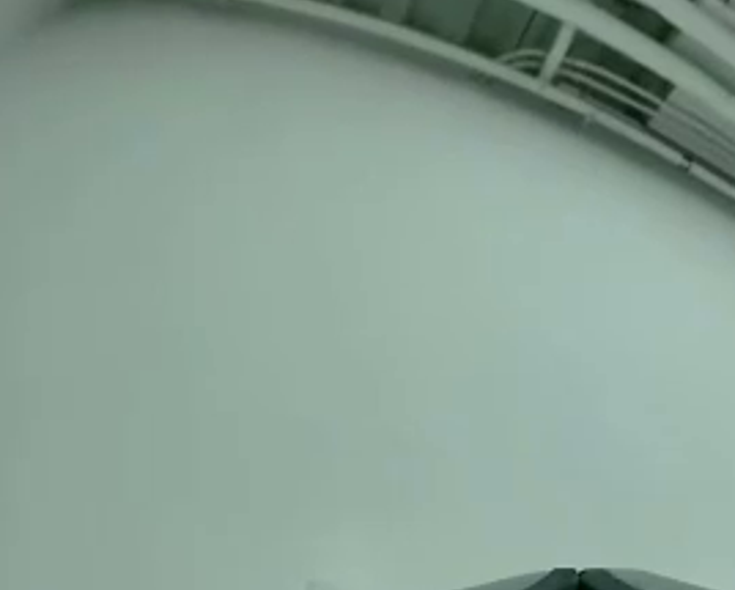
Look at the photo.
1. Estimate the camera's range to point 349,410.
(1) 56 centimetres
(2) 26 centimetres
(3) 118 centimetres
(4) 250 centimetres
1
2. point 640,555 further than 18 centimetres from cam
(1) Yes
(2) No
1
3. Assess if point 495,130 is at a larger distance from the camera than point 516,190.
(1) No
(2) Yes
2
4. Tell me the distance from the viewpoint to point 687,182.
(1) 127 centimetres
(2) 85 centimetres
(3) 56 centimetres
1
